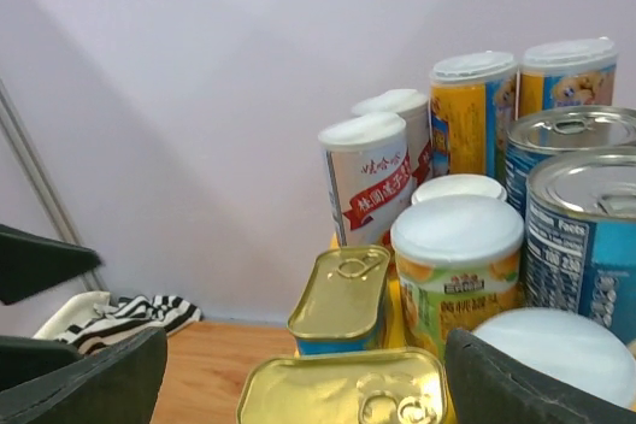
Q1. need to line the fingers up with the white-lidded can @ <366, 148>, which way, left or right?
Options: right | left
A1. right

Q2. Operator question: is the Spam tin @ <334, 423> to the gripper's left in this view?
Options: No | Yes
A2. No

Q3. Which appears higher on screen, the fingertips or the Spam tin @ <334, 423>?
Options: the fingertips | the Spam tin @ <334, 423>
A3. the fingertips

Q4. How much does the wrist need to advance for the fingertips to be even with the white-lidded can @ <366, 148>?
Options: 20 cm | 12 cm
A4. 20 cm

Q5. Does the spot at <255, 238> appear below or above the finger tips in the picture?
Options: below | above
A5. above

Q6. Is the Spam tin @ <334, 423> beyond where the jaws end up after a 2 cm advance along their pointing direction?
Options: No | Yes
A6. No

